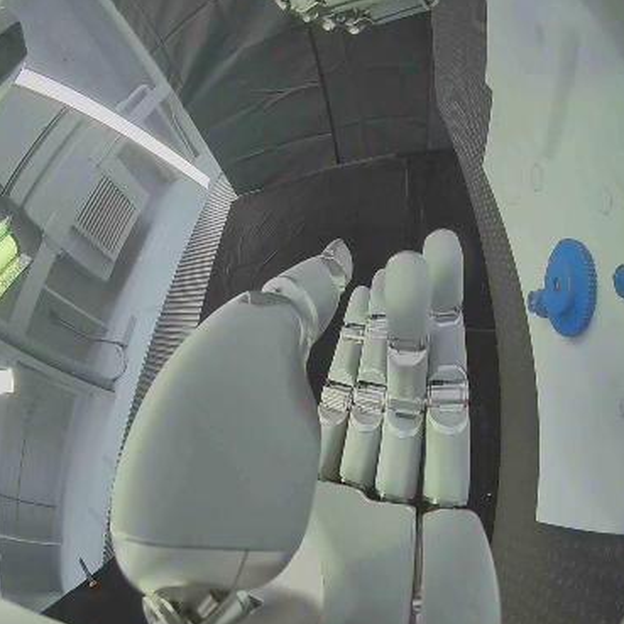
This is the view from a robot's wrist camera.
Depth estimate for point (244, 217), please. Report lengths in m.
1.284 meters
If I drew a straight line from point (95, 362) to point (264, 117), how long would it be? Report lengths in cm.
183.5 centimeters
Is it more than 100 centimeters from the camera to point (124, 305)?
Yes
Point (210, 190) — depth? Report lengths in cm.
164.7 centimeters
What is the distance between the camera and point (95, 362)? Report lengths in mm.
1273 millimeters
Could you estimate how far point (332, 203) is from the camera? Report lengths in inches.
40.5 inches
